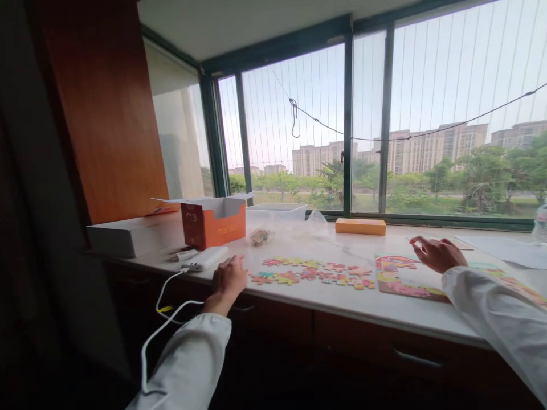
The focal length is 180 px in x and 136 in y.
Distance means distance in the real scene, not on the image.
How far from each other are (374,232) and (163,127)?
1.955 m

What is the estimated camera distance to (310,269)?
1.643ft

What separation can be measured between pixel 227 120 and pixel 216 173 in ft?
9.205

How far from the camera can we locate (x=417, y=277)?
405 millimetres

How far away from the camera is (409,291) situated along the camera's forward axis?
0.357 m

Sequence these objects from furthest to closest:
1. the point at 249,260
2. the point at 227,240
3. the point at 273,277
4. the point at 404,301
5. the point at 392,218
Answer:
the point at 392,218 → the point at 227,240 → the point at 249,260 → the point at 273,277 → the point at 404,301

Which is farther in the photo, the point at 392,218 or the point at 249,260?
the point at 392,218

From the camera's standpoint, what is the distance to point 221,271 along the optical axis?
467 mm

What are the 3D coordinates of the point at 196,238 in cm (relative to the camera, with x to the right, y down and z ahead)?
(-28.5, 16.9, 75.7)

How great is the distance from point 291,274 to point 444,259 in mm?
369

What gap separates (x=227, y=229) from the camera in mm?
781

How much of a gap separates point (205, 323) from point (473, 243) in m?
0.909

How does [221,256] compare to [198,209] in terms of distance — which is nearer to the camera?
[221,256]

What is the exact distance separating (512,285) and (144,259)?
41.52 inches

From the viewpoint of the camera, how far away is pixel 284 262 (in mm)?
564

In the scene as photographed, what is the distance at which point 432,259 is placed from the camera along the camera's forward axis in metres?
0.371

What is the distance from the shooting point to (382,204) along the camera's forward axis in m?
0.961

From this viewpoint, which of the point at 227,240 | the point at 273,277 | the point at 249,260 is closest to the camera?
the point at 273,277

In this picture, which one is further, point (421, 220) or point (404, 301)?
point (421, 220)

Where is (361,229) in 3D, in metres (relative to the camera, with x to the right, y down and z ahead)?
(0.410, 0.154, 0.785)

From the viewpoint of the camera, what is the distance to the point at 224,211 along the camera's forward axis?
0.921m

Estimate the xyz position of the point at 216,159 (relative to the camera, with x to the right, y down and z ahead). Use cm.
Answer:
(-39.4, -43.5, 137.3)

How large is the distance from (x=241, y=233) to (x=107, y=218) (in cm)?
57.4
